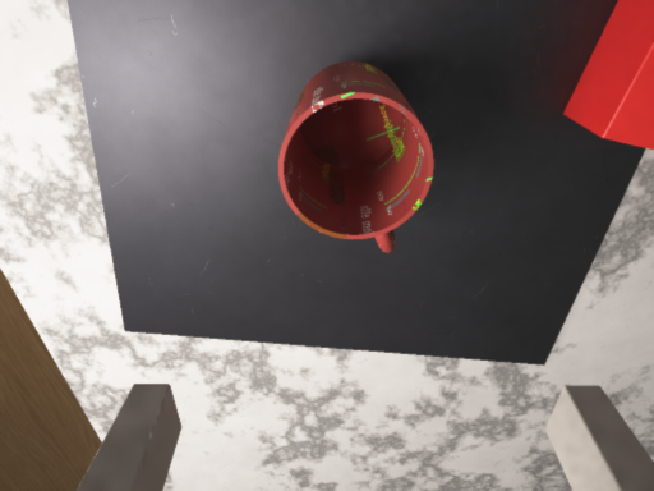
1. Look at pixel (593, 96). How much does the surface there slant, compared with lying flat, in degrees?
90
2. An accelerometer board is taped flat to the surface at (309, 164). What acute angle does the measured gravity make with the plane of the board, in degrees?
2
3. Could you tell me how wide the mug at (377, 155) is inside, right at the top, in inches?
3
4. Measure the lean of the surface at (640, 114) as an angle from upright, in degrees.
90
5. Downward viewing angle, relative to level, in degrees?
59
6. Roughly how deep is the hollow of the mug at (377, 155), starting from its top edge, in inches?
4
